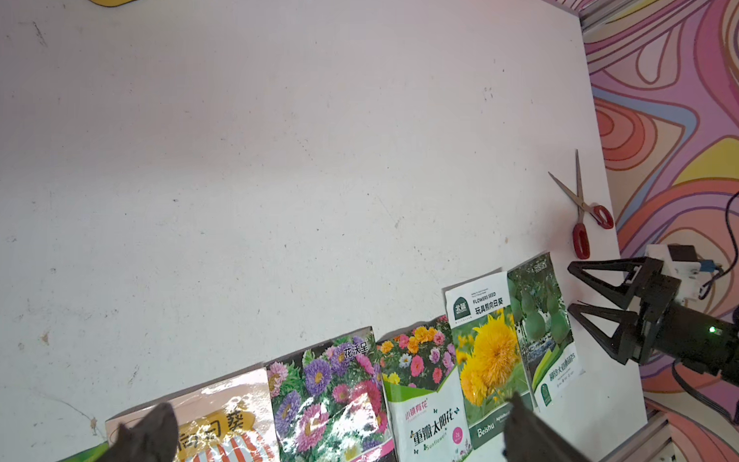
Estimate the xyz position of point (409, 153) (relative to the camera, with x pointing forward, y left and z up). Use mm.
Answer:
(392, -44, 84)

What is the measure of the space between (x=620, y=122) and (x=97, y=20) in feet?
2.761

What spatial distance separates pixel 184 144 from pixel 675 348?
555 mm

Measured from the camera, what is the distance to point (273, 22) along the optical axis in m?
0.315

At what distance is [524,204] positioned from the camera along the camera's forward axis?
50.5 centimetres

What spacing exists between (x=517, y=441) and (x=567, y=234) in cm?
53.8

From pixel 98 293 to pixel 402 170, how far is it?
0.992ft

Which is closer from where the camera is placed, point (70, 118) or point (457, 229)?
point (70, 118)

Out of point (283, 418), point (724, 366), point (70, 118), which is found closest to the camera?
point (70, 118)

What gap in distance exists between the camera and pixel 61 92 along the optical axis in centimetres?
21.4

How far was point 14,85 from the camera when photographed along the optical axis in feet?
0.654

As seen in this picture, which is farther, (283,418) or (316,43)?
(316,43)

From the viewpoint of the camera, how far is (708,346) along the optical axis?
0.393 meters

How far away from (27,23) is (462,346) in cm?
47.6

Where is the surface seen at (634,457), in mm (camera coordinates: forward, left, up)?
(578, -424, -344)

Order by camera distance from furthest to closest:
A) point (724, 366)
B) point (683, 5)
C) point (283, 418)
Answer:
point (683, 5)
point (724, 366)
point (283, 418)

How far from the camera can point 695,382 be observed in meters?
0.635

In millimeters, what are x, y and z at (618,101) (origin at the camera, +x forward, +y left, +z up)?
(707, -483, 239)

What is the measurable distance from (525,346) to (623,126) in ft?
1.639

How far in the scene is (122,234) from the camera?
0.734 ft

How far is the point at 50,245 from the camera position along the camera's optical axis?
0.200 m

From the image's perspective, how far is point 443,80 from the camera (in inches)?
17.36
